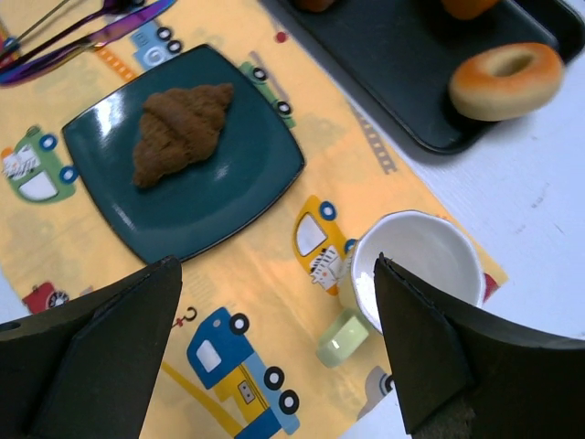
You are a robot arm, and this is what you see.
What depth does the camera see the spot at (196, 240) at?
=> approximately 31.5 cm
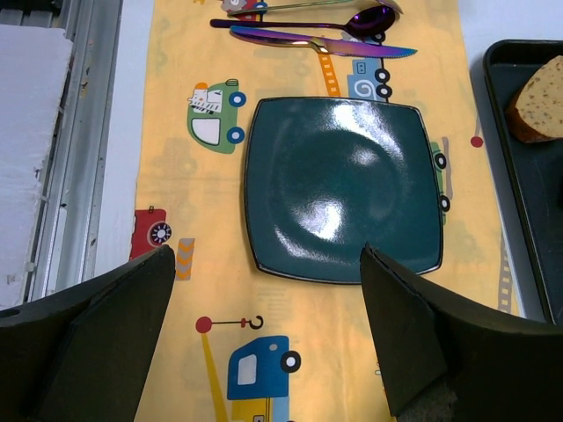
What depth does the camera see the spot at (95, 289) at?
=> approximately 9.3 cm
